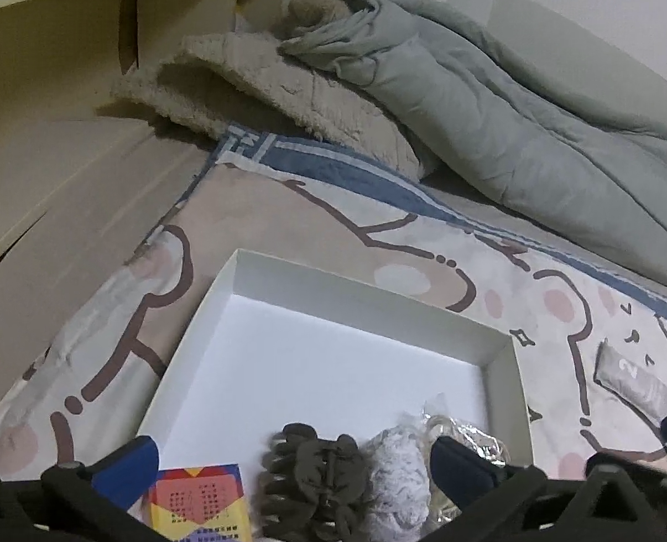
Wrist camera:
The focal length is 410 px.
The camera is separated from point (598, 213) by 0.643 m.
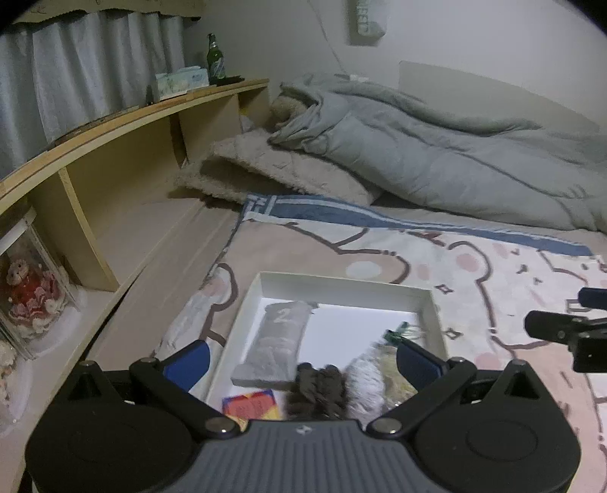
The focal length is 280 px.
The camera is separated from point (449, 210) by 0.689 m.
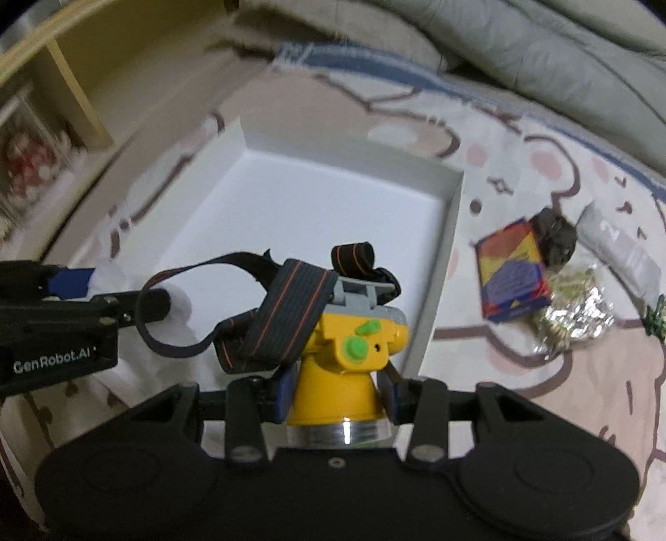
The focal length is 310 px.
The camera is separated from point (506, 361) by 0.233 m.
